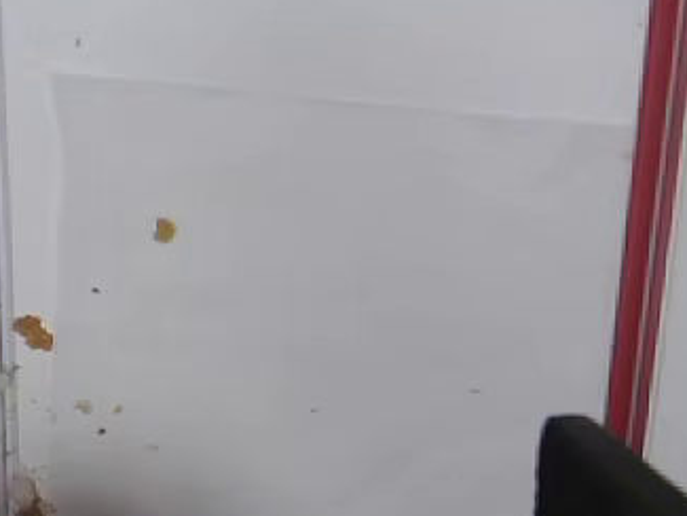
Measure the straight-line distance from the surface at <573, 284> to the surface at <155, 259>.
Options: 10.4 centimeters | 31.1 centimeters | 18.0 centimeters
10.4 centimeters

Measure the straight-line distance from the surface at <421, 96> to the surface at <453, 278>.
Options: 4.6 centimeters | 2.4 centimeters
4.6 centimeters

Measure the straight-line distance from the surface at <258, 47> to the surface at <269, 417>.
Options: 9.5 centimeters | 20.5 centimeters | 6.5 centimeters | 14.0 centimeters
9.5 centimeters

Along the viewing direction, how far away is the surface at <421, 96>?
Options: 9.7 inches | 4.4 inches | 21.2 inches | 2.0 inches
9.7 inches

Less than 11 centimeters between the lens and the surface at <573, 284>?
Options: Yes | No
No

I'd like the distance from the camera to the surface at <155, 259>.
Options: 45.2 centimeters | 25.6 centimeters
25.6 centimeters

